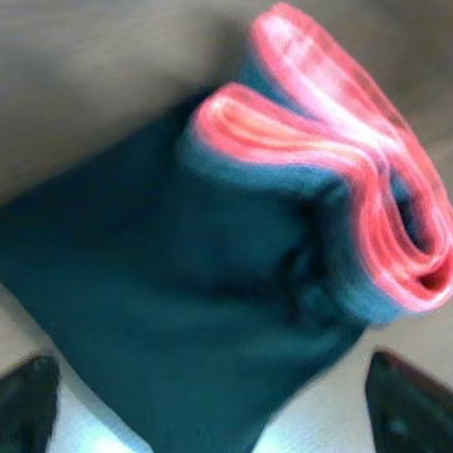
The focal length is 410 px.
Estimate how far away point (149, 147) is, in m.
0.258
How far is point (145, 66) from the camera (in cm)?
26.8
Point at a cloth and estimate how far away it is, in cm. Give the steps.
Pixel: (195, 257)
Edges: (136, 132), (320, 371)
Span in pixels = √((320 - 136)² + (371 - 132)²) = 302 px
Real span ≈ 19.0 cm
Distance from the camera = focal length × real span / span in pixels = 410 × 19.0 / 302 = 25.8 cm
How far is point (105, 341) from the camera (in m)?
0.227
